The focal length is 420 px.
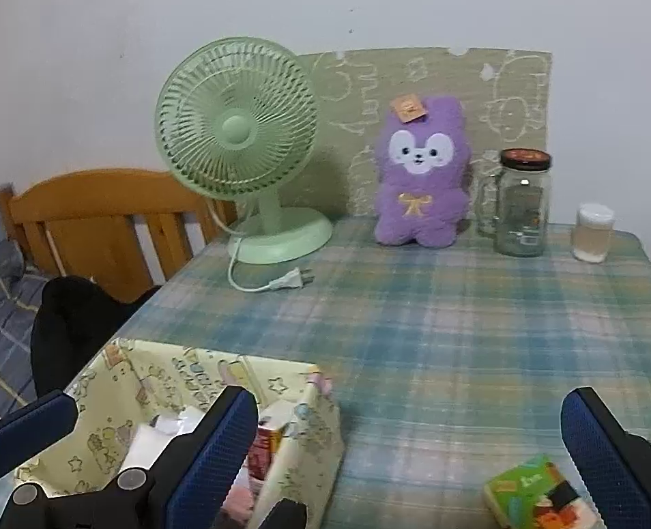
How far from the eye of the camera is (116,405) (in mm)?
321

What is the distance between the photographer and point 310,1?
22.75 inches

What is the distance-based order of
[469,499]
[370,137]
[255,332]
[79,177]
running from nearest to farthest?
[469,499], [255,332], [370,137], [79,177]

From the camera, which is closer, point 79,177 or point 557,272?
point 557,272

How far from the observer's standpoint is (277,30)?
617mm

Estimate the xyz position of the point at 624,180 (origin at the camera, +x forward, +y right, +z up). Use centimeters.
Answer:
(53.7, 46.8, 14.1)

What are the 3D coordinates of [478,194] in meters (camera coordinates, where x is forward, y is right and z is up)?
(0.639, 0.243, 0.114)

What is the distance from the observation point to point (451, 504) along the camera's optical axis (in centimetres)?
26.1

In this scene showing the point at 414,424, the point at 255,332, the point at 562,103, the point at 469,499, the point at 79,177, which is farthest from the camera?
the point at 79,177

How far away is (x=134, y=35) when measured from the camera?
2.284 ft

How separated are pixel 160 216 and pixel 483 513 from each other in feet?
2.70

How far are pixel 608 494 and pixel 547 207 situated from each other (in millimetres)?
514

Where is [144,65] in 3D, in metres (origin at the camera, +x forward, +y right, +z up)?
(0.723, -0.380, 0.390)

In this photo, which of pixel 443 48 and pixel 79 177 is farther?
pixel 79 177

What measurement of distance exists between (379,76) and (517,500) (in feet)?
1.94

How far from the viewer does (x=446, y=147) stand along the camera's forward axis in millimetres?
559

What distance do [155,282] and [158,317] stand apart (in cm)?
50.5

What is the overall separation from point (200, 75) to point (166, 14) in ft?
1.12

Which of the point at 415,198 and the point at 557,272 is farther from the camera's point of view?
the point at 415,198

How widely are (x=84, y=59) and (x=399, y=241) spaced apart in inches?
31.98

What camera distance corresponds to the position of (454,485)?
0.901 ft

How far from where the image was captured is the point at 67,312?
0.82m

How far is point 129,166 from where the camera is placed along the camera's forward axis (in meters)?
0.85
